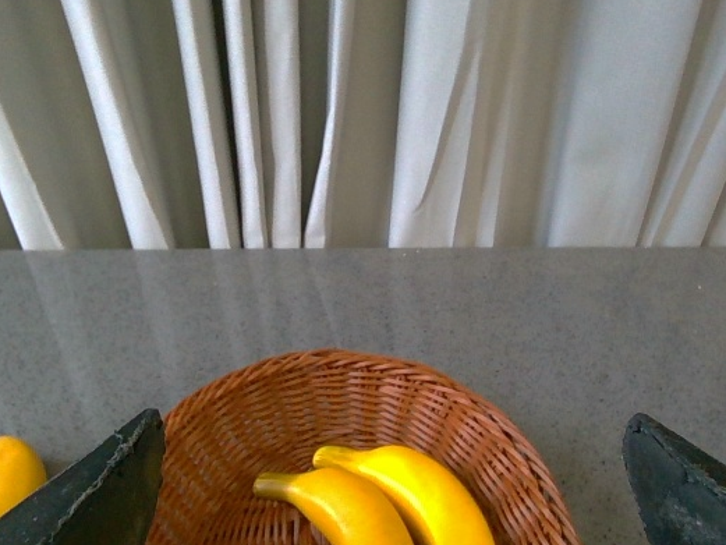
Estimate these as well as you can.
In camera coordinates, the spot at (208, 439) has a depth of 33.6 cm.
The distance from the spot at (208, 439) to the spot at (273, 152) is 33.9 cm.
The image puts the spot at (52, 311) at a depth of 53.2 cm.
